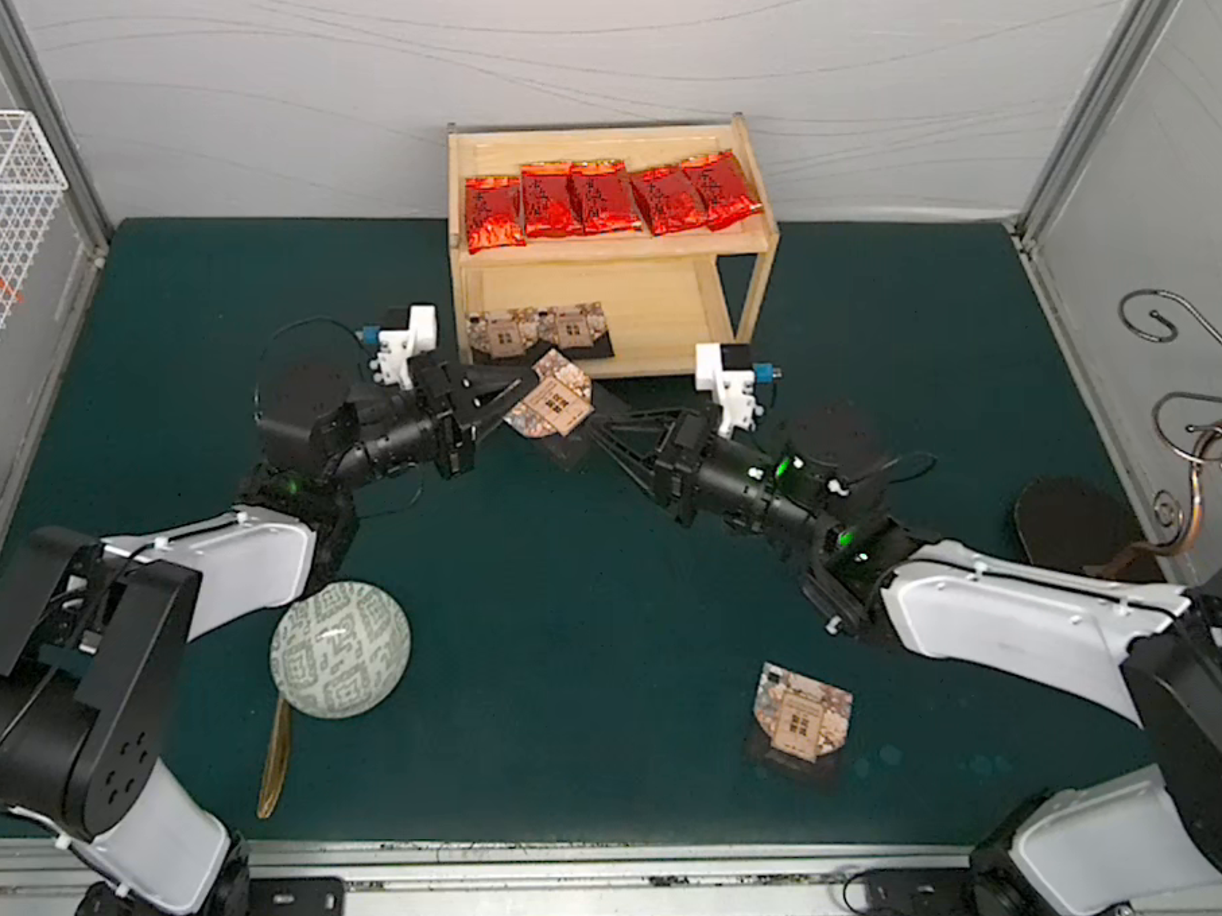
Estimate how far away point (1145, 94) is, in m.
1.073
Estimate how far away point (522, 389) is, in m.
0.810
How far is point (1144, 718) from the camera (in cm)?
46.5
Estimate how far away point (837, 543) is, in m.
0.668
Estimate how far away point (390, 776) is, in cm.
82.5
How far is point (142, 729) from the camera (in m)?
0.475
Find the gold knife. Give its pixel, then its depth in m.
(268, 787), 0.818 m
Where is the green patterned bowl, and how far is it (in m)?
(340, 648), 0.887 m
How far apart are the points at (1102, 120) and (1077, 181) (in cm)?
9.3
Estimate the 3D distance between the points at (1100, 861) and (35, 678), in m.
0.606
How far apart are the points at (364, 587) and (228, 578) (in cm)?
30.9
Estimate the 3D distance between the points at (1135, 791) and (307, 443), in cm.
53.9
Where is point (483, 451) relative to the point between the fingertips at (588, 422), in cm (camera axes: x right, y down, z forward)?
-8.5, 2.4, 0.1
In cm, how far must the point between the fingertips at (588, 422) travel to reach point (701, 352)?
10.9
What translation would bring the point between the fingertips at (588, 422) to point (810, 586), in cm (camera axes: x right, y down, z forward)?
14.9, 10.3, -10.6
